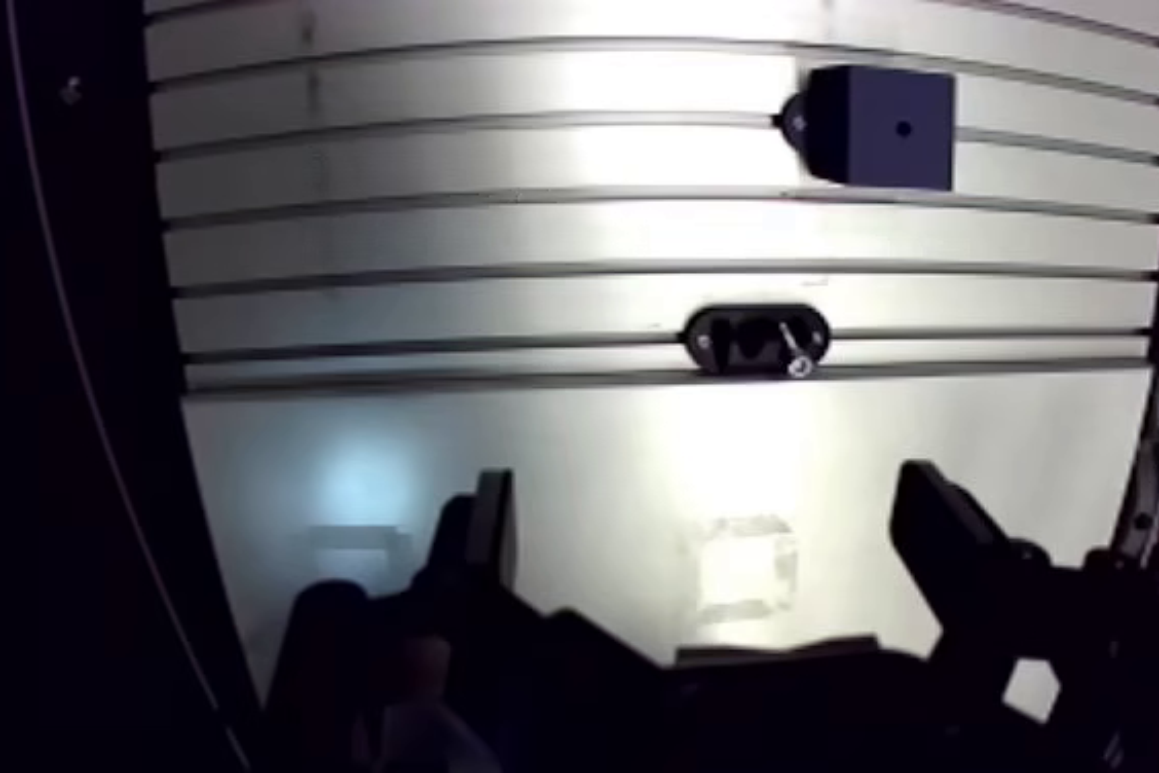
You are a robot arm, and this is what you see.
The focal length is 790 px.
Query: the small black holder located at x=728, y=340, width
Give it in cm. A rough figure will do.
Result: Close to 5 centimetres.
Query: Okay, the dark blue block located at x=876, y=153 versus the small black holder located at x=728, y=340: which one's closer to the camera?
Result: It looks like the dark blue block is nearer.
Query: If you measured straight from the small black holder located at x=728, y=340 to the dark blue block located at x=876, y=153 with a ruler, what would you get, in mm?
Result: approx 163 millimetres
